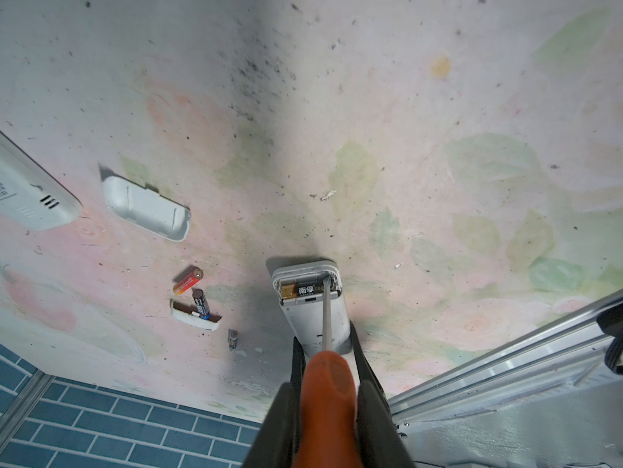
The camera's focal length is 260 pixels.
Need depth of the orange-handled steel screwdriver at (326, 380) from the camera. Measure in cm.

8.4 cm

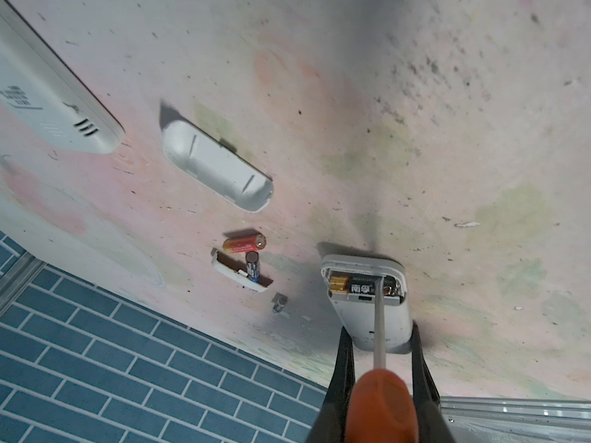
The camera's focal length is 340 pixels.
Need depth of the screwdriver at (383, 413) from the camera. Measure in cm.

7.9 cm

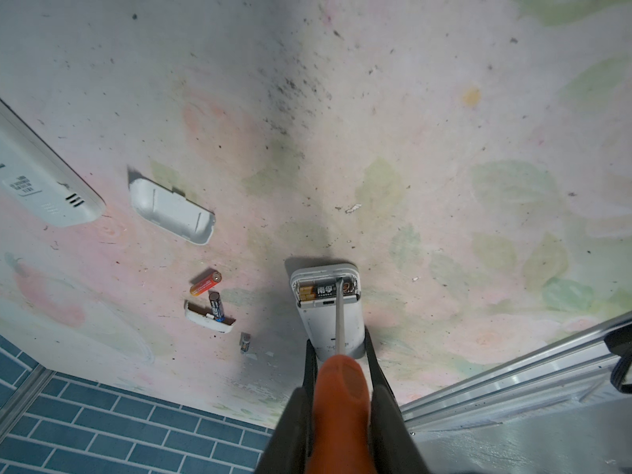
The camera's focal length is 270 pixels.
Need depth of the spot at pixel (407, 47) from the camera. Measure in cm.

11.1 cm

